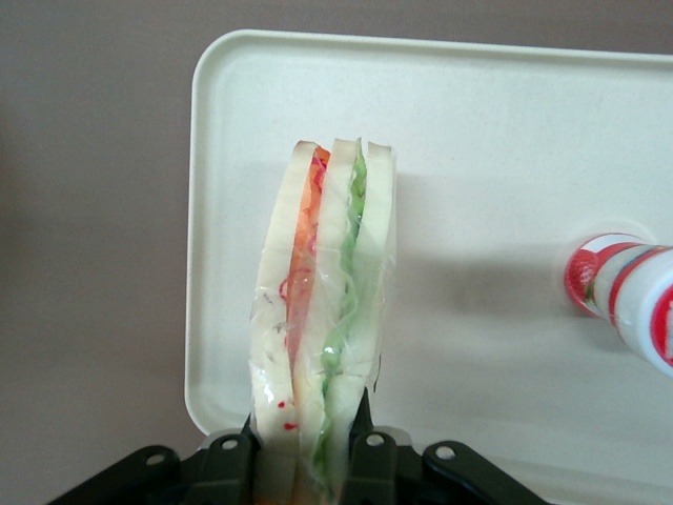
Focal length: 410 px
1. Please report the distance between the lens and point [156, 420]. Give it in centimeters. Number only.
30
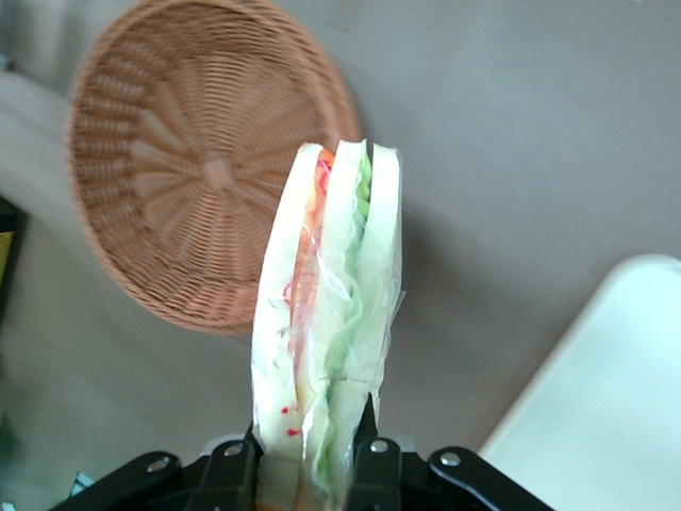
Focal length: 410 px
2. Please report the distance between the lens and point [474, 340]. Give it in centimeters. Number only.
37
